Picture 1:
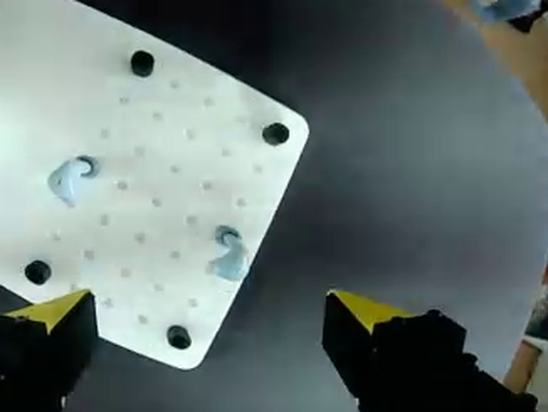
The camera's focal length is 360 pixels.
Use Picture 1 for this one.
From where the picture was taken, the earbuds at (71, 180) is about 136 millimeters away.
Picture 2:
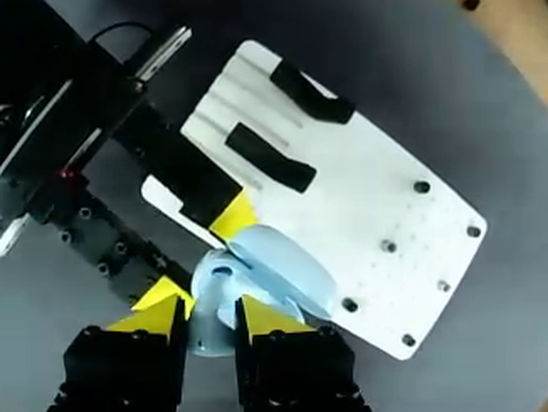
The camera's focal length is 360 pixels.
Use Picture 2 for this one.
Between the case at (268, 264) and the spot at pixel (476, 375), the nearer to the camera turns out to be the case at (268, 264).
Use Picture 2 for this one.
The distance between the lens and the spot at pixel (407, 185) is 304 millimeters.
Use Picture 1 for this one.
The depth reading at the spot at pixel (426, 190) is 249 millimeters.
